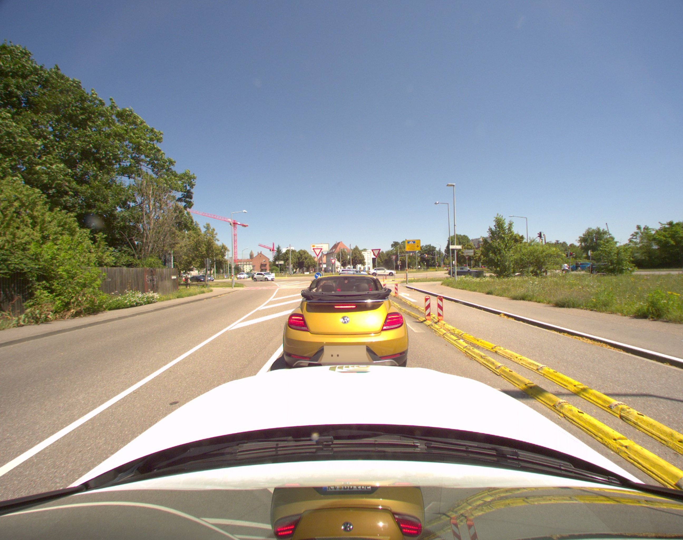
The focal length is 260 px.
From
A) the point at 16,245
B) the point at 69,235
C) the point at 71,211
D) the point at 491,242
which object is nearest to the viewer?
the point at 16,245

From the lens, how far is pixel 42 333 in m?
7.28

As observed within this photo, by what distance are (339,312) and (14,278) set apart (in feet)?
40.6

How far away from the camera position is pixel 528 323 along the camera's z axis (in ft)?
22.7

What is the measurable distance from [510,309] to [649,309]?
9.95ft

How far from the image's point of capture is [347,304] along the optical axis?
3554 mm

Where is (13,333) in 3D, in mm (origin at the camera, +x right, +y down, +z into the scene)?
(-9617, 1849, 7394)

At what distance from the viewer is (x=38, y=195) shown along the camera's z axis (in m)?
11.1

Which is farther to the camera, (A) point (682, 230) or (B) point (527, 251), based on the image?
(A) point (682, 230)

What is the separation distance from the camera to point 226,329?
23.2ft

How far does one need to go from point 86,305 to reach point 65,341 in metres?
4.59

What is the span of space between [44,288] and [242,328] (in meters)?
8.72

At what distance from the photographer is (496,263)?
23490 millimetres

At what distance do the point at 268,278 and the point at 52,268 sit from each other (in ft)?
114

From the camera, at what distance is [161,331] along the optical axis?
722 cm

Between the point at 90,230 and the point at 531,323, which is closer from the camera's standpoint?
the point at 531,323

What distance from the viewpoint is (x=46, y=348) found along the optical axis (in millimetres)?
5903

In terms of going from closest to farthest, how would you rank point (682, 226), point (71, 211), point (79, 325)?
point (79, 325)
point (71, 211)
point (682, 226)

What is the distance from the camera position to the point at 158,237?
1768cm

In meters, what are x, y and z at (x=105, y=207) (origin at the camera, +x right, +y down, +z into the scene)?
(-14.26, -3.57, 15.14)

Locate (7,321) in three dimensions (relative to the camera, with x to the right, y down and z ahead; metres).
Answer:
(-10.91, 1.67, 8.24)

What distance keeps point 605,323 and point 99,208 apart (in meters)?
22.9

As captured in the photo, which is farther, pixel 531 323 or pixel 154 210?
pixel 154 210
